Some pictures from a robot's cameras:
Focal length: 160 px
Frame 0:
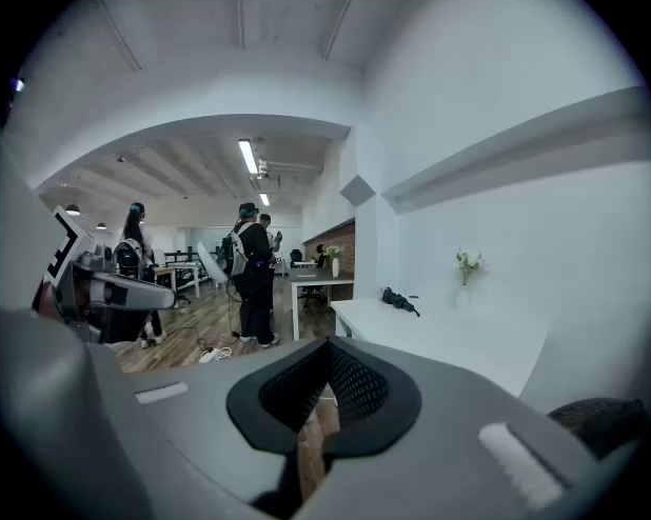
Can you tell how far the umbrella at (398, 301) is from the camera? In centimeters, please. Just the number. 72
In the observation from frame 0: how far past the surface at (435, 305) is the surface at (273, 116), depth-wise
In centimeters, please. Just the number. 33
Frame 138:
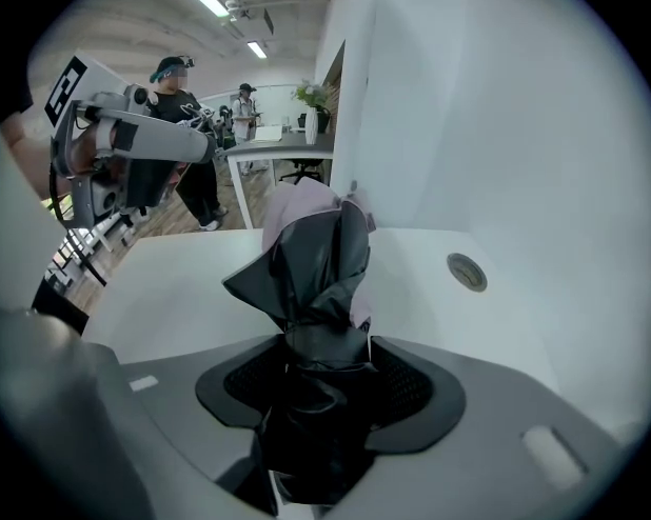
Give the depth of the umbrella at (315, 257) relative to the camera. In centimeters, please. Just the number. 10
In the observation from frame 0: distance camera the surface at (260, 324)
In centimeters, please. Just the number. 157
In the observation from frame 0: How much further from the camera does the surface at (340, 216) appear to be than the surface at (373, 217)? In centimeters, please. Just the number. 96
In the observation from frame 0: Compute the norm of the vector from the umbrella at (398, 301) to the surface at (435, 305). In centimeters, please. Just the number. 23
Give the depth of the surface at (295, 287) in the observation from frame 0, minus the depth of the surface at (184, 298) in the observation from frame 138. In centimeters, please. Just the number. 148
